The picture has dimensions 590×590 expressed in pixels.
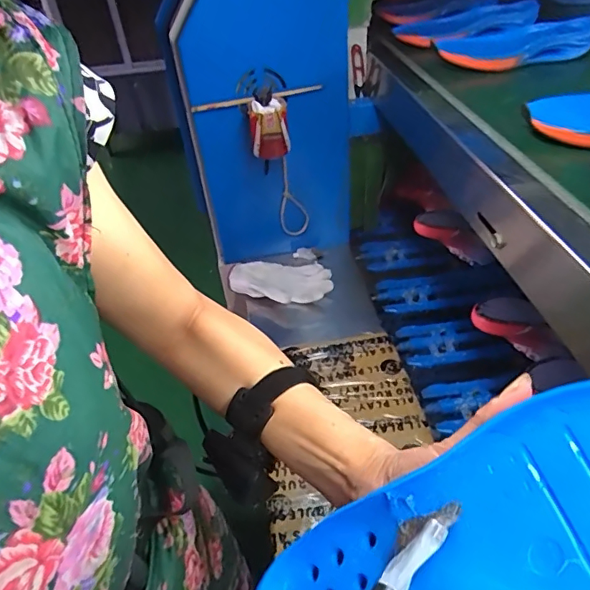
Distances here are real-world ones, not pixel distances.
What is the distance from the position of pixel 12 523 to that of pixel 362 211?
95.3 centimetres

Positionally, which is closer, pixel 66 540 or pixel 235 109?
pixel 66 540

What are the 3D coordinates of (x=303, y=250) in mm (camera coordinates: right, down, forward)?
(18, -94, 1051)

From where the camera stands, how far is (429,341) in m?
0.877

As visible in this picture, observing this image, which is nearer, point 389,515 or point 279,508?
point 389,515

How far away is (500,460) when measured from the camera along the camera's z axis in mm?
253

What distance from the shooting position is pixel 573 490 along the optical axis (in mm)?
223

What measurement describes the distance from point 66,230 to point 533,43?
78.9 cm

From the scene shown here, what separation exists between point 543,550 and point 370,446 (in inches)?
5.03

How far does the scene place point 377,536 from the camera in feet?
0.898

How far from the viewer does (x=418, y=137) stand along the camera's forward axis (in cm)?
68.7

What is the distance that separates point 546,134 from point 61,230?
20.55 inches

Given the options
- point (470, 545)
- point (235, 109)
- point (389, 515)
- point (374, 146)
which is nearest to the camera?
point (470, 545)

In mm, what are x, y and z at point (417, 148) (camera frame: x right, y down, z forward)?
(175, -208, 704)

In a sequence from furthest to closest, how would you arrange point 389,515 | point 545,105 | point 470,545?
1. point 545,105
2. point 389,515
3. point 470,545

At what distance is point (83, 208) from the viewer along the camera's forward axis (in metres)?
0.262

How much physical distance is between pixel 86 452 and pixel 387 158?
0.918m

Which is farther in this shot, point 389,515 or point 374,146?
point 374,146

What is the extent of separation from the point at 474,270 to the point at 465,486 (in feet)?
2.681

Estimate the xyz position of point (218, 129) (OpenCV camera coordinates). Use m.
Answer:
(-0.140, -0.301, 0.902)

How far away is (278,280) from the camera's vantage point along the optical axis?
3.156ft

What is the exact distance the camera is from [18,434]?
19.6 centimetres

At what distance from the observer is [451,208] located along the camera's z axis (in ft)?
3.326
